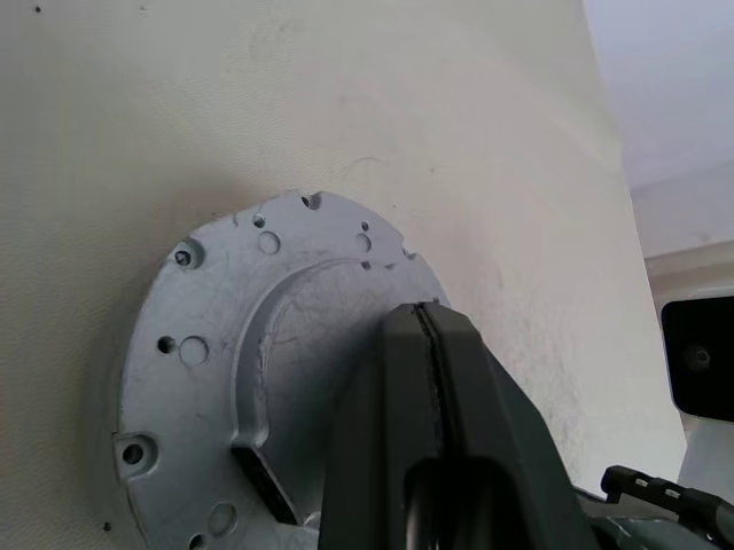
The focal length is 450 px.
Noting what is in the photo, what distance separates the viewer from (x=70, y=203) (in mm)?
96

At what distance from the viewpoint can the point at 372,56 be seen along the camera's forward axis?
19.3cm

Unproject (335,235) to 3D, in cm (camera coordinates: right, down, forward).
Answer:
(-0.8, -0.9, 10.9)

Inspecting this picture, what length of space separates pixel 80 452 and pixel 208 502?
3.3 centimetres

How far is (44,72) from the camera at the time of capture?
0.319 feet

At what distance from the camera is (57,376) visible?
8.8cm

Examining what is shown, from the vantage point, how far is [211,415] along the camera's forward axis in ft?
0.26

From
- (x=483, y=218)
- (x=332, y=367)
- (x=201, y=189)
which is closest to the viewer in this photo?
(x=332, y=367)

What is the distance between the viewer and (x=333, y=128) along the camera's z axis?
0.544 ft

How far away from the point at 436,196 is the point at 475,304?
0.181ft

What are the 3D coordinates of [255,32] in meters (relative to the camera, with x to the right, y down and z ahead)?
(-0.037, -0.079, 0.146)

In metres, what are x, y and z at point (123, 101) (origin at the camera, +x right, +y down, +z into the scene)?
(-0.060, -0.042, 0.109)

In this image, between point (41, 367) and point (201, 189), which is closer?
point (41, 367)

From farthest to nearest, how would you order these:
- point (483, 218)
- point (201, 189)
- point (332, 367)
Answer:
point (483, 218)
point (201, 189)
point (332, 367)

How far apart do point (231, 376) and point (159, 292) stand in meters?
0.02

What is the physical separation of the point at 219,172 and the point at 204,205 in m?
0.01

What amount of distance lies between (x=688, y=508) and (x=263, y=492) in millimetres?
122

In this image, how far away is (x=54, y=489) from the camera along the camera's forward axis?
84 millimetres

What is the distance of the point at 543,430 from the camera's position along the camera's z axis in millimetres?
66

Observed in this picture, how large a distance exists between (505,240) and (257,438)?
0.681 ft

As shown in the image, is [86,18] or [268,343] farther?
[86,18]

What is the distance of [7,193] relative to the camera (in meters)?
0.09

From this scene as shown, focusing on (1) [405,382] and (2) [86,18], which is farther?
(2) [86,18]
